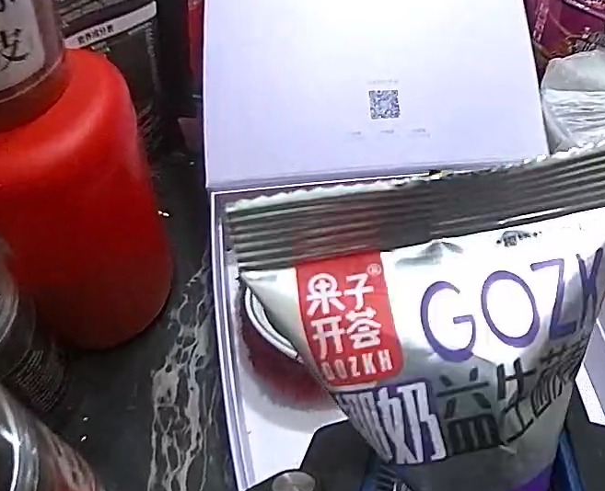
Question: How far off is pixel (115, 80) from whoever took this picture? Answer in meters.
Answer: 0.26 m.

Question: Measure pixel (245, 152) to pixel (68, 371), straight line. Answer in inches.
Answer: 7 in.

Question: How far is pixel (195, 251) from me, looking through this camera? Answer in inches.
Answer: 15 in.

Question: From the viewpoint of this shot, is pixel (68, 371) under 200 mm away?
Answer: No.

